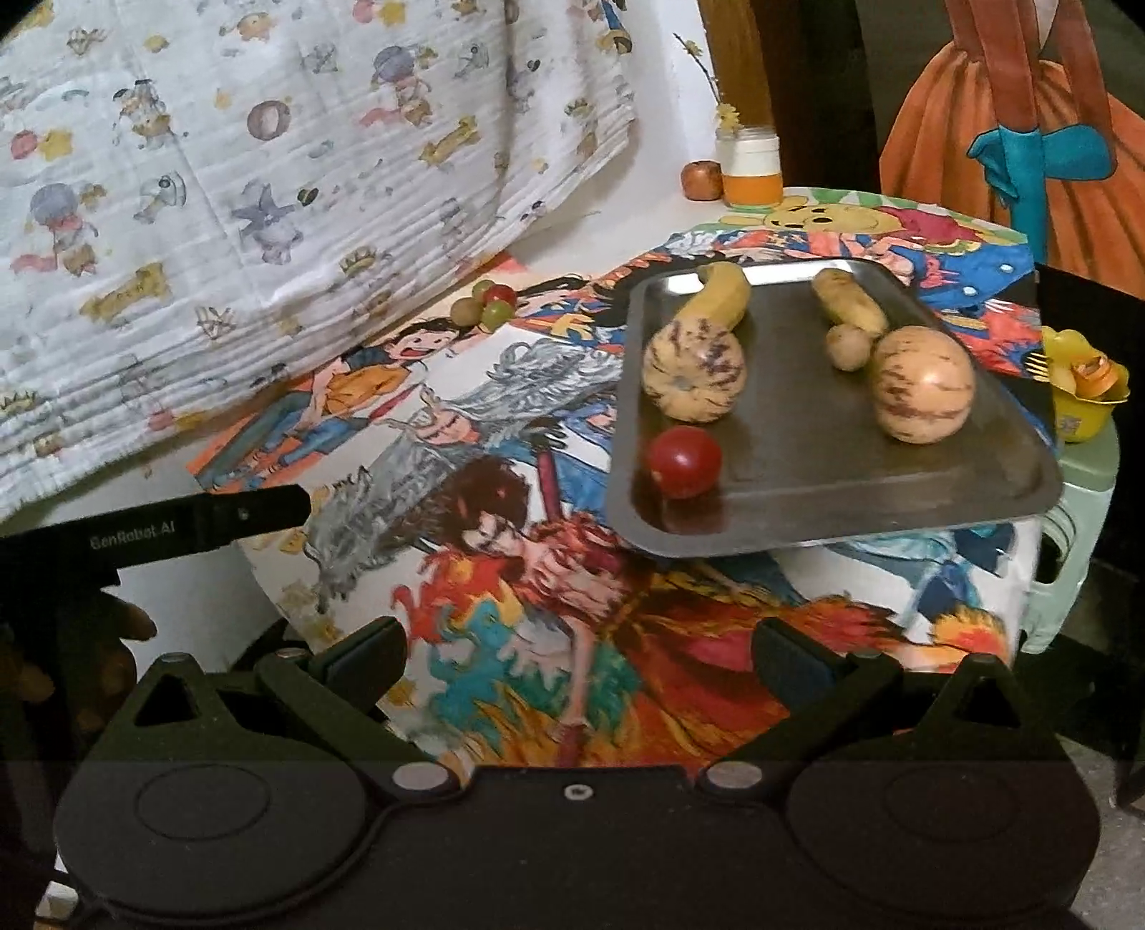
- If you slide a sheet of paper up over the printed photo from its bottom edge, which of the orange fruit at pixel (701, 180) or the small brown fruit at pixel (847, 347) gets hidden first?
- the small brown fruit
- If a background remover erased everything farther away than the nearer of the orange fruit at pixel (701, 180) and the small brown fruit at pixel (847, 347), would the orange fruit at pixel (701, 180) survive?
- no
